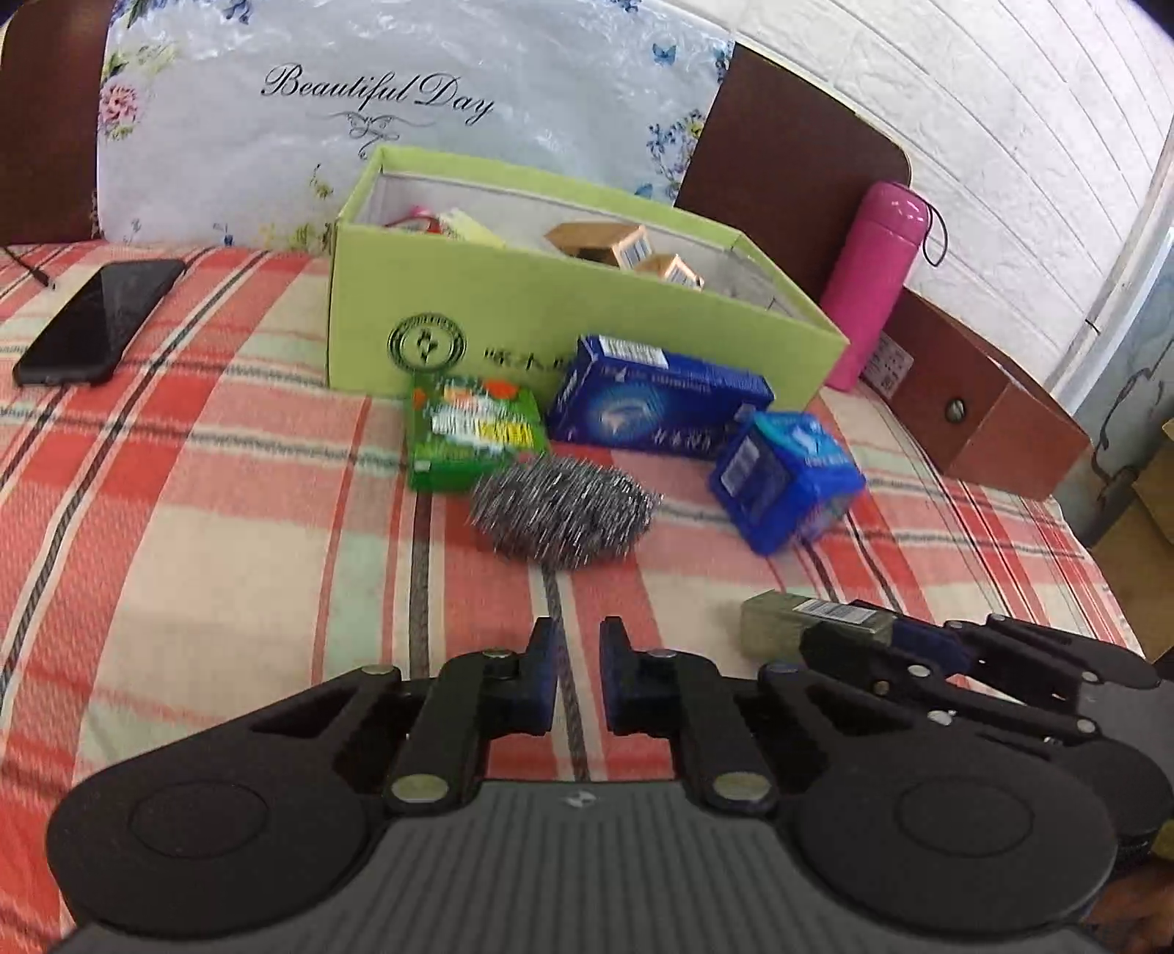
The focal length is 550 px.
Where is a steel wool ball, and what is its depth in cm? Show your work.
Location: (562, 511)
Edge pixels: (475, 488), (643, 534)
Span in pixels = sqrt((643 - 475)^2 + (534 - 488)^2) = 174 px
Real span: about 6.6 cm
Distance = focal length * real span / span in pixels = 550 * 6.6 / 174 = 20.9 cm
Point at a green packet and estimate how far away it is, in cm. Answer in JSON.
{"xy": [478, 426], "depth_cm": 23.0}
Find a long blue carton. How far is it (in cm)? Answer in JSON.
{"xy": [661, 404], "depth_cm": 26.3}
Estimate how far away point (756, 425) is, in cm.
25.7
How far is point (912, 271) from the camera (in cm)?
47.2
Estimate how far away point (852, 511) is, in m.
0.325
